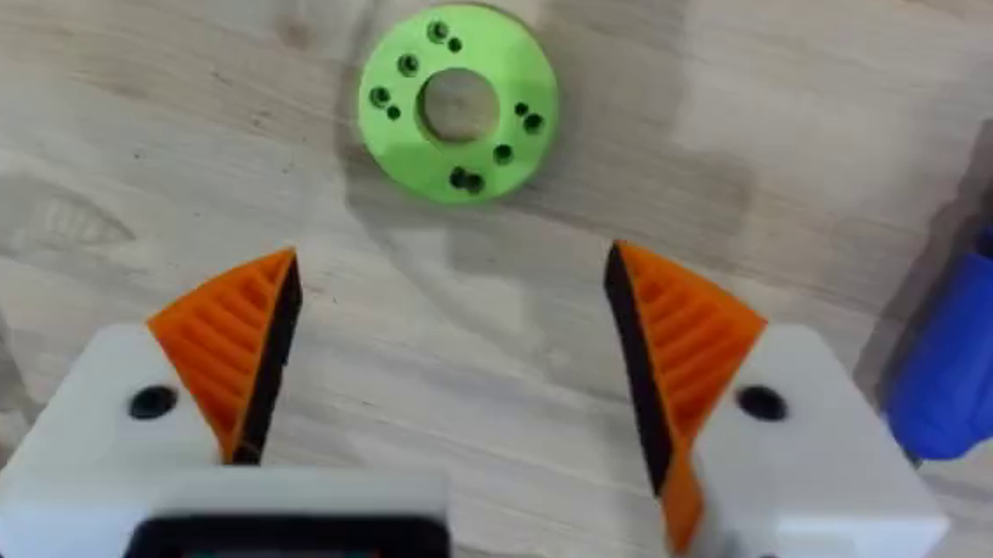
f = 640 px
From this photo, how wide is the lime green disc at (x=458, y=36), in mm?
87 mm
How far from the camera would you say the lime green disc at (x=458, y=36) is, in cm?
27.3 cm
